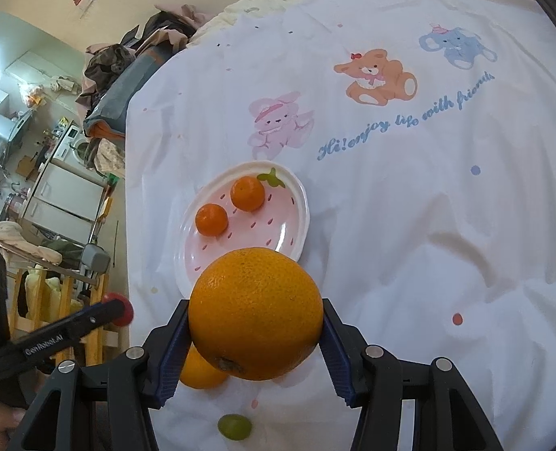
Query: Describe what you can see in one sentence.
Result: A large round orange object is held between dark gripper fingers above a pale, wrinkled cloth with animal prints, with a white plate holding small orange items behind it.
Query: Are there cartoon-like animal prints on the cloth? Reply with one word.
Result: Yes
Query: Give me the depth of the large orange seen at (255, 313). Use meters. Number only.
Result: 0.08
Query: Depth of point (88, 70) from the viewer? Use meters. Number only.
Result: 0.57
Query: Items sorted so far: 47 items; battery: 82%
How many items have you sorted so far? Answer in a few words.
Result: 47 items
Query: What is the depth value of point (214, 337)? Use meters. Number only.
Result: 0.08
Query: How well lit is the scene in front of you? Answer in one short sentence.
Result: The scene is fairly well lit, with soft light and gentle shadows on the cloth.
